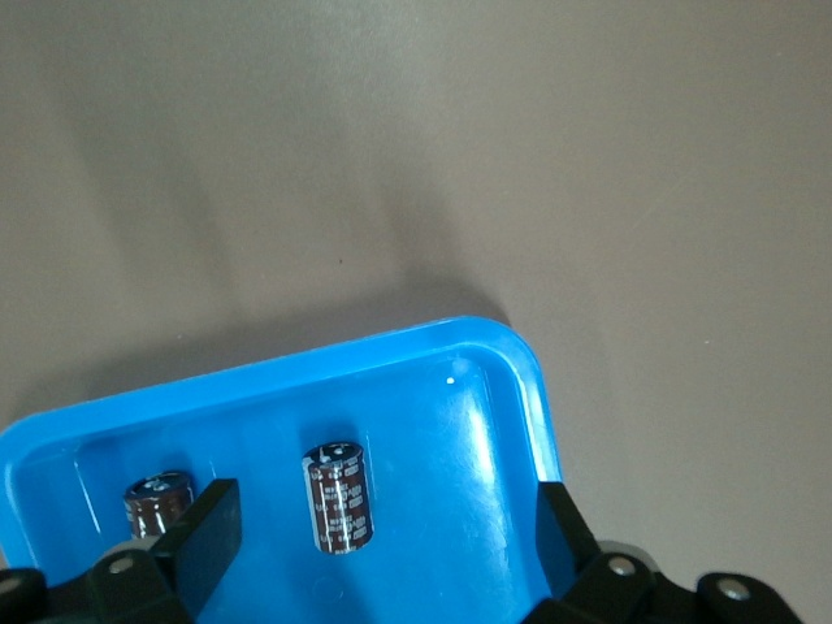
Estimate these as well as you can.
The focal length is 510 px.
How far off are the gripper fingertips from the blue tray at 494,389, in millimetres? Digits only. 104
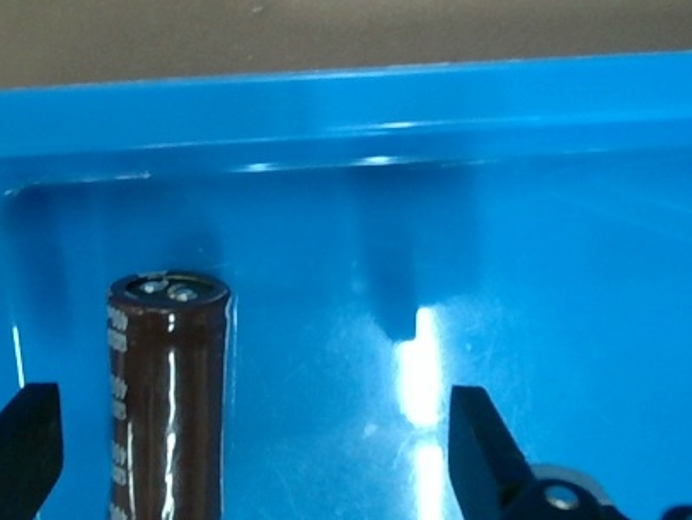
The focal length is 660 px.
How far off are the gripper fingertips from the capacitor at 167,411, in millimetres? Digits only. 24
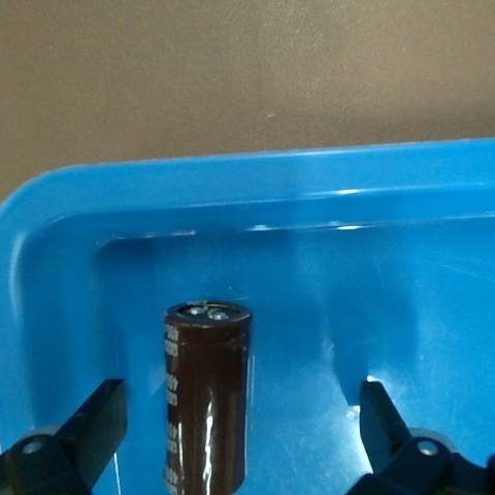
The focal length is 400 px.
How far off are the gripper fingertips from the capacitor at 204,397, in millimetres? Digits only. 42
